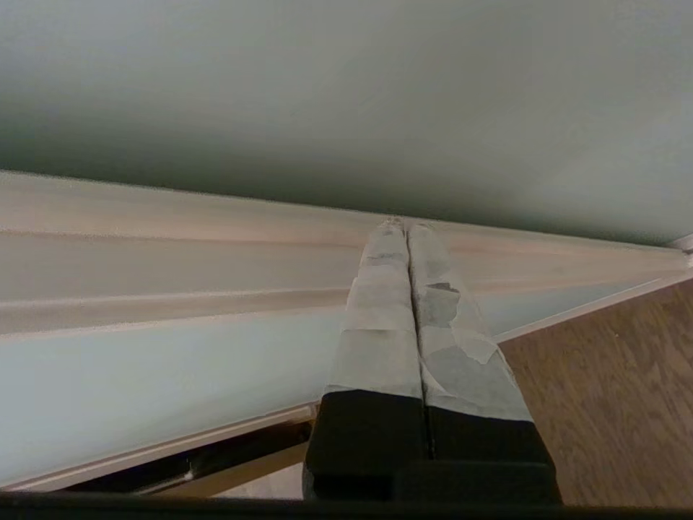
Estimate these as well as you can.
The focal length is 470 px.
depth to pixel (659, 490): 0.724 meters
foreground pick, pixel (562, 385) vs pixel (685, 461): Pixel (685, 461)
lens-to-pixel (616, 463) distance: 0.769 meters
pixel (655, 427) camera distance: 0.732 meters
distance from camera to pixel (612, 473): 0.772 meters
